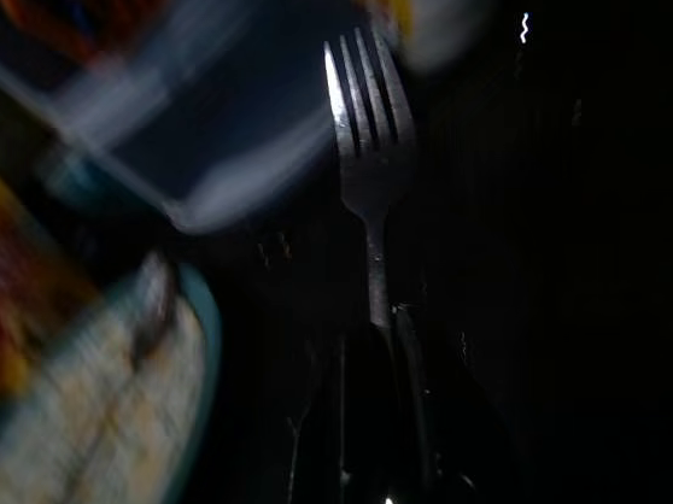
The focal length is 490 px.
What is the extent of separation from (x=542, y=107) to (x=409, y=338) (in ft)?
0.567

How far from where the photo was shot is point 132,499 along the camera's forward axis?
0.618 ft

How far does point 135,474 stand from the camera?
198mm

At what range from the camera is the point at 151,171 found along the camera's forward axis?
1.198 ft

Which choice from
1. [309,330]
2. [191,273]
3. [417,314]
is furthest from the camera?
[191,273]

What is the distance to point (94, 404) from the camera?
250 millimetres

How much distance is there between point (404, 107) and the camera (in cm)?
15.2

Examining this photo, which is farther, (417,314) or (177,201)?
(177,201)

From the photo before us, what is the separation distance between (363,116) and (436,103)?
5.44 inches

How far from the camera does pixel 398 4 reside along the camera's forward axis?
29.0cm

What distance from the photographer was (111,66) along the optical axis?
0.939ft

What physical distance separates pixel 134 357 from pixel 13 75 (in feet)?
0.654

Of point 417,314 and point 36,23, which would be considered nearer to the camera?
point 417,314

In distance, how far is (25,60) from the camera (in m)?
0.308

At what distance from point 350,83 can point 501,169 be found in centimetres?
8.5

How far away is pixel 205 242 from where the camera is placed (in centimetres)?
35.0

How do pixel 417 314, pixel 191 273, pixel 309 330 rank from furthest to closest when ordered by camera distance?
pixel 191 273
pixel 309 330
pixel 417 314

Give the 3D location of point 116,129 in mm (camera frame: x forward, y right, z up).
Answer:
(322, -144, 80)

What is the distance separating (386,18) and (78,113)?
19.8 centimetres

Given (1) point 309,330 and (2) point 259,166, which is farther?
(2) point 259,166

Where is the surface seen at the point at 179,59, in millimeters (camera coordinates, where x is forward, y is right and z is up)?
(289, -92, 113)

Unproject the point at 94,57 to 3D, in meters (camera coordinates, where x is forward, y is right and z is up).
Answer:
(0.276, -0.136, 0.109)

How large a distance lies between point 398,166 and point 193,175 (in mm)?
271
